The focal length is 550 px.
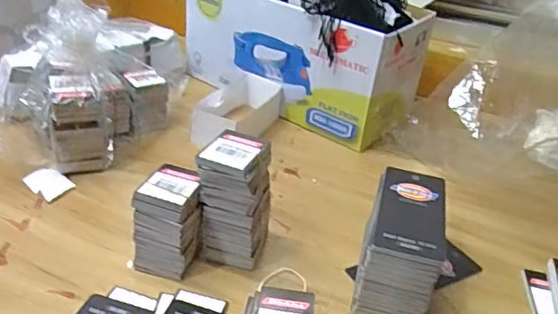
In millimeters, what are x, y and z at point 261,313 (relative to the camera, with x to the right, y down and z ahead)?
(-11, 103, 359)

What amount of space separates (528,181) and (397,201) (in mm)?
236

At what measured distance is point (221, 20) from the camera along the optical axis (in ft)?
2.125

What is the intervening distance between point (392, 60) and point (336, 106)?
78 millimetres

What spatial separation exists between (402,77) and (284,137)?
0.481ft

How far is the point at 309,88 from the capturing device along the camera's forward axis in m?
0.604

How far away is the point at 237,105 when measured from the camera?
66.4 centimetres

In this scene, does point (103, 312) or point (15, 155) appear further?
point (15, 155)

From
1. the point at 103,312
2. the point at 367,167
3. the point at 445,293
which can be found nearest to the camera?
the point at 103,312

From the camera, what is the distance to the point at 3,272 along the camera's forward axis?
39.7 centimetres

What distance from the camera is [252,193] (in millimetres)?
394

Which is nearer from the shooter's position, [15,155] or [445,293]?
[445,293]

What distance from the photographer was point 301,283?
41.9 cm

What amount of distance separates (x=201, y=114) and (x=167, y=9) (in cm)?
41.0

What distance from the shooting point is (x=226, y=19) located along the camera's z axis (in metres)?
0.644

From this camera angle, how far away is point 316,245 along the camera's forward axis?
459mm

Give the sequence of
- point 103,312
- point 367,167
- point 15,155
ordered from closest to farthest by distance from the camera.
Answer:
point 103,312, point 15,155, point 367,167

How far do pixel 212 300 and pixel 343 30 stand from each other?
1.002 ft

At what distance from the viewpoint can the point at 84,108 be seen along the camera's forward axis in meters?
0.483

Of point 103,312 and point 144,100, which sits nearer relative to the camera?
point 103,312

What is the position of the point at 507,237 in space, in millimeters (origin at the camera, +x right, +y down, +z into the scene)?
(208, 73, 495)

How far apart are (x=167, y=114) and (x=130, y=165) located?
8.1 centimetres

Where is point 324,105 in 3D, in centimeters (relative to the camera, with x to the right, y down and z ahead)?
(5.0, -5.8, 60.3)
